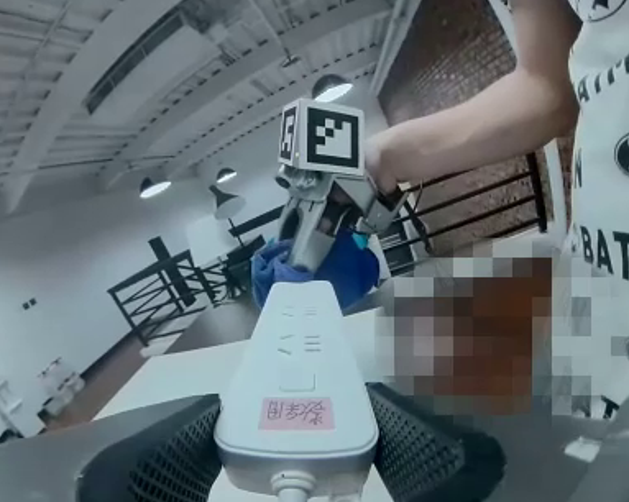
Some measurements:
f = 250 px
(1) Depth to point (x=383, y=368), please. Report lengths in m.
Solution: 0.363
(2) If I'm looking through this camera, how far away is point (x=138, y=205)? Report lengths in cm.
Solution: 419.8
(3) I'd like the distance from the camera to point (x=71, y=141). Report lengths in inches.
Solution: 86.1
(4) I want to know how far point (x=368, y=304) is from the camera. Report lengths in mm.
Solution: 561
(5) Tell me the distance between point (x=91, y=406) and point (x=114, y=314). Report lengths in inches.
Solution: 68.5
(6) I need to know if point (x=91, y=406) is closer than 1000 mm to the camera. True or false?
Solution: false
